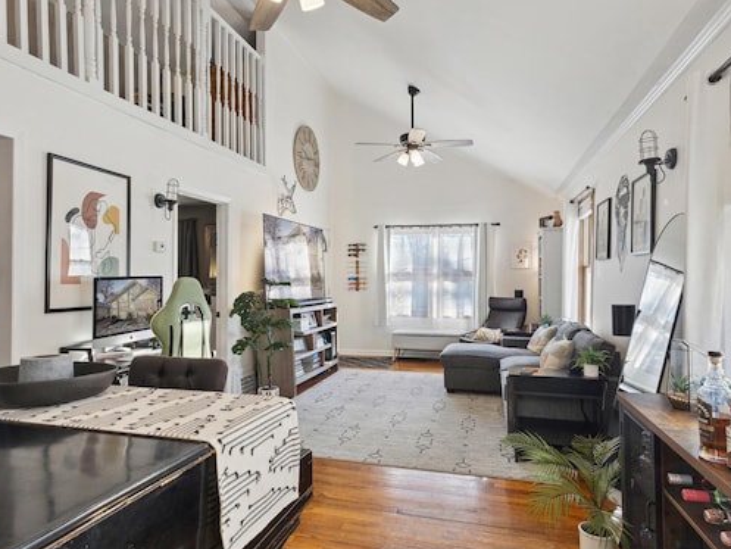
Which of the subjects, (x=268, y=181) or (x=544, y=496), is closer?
(x=544, y=496)

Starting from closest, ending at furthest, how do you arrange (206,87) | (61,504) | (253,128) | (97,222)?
(61,504) < (97,222) < (206,87) < (253,128)

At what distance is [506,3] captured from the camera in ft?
8.91

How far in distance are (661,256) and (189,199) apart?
389cm

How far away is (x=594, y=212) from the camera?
453 cm

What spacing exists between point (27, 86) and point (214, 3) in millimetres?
3038

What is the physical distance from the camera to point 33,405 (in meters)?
0.99

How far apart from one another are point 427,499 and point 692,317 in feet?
5.50

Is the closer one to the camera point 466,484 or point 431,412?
point 466,484

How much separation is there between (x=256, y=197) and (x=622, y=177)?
11.8 feet

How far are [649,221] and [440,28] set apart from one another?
1.98 meters

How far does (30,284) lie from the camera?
103 inches

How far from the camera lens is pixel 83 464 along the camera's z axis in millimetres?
714

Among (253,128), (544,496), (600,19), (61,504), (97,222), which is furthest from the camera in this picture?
(253,128)

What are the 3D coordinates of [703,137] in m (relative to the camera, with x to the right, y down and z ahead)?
(1.43, -0.58, 1.98)

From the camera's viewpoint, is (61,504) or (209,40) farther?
(209,40)

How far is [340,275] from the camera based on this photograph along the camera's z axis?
306 inches

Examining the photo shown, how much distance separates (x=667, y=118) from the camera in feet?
8.98

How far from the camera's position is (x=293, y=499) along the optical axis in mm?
1036

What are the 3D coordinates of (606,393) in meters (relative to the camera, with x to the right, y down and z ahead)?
(1.73, 0.86, 3.28)

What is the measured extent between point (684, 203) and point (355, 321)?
575 cm

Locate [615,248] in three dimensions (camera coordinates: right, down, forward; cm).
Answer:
(203, -21, 376)

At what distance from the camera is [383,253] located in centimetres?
759
